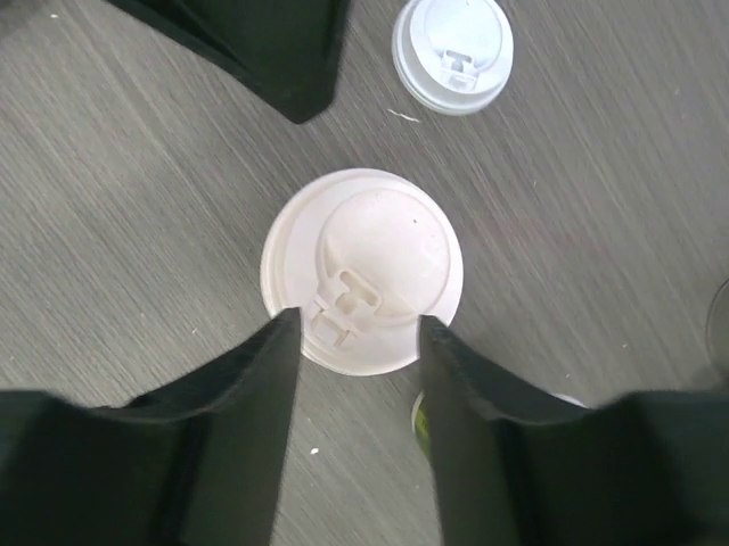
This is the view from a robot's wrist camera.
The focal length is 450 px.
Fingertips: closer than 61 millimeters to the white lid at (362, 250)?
Yes
